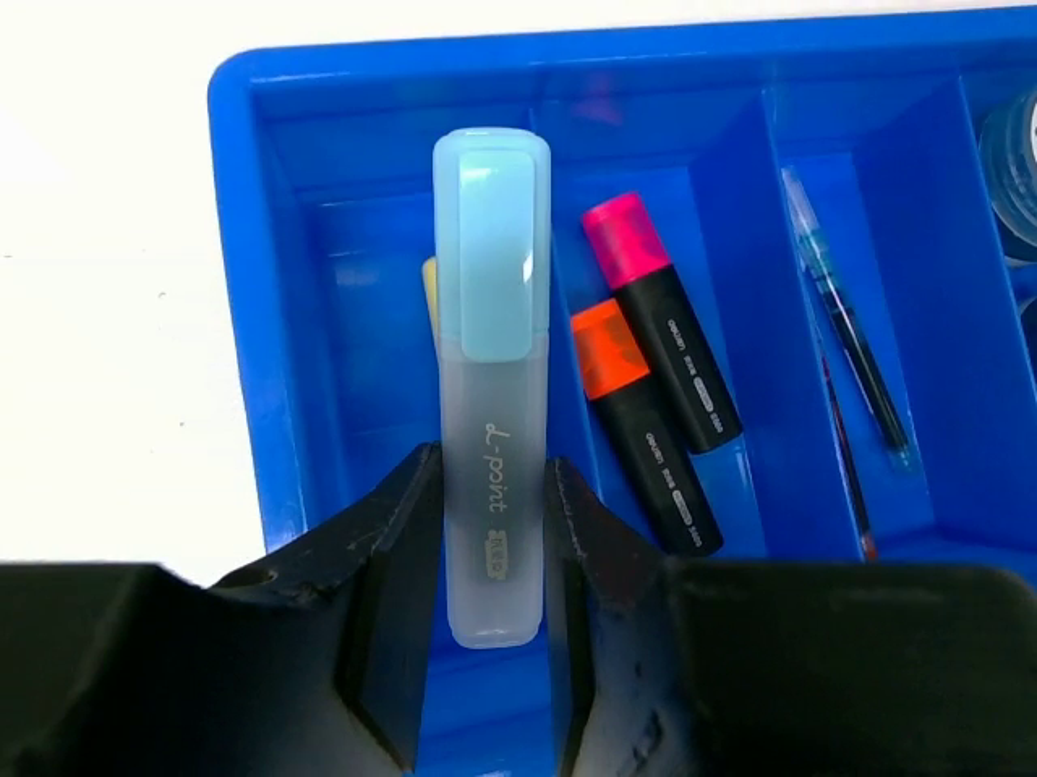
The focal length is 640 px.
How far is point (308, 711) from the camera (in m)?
0.061
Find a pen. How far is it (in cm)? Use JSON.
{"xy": [812, 242], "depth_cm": 27.1}
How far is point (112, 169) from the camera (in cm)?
23.8
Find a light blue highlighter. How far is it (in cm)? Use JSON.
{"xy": [491, 170], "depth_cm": 12.6}
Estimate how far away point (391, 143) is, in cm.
20.7
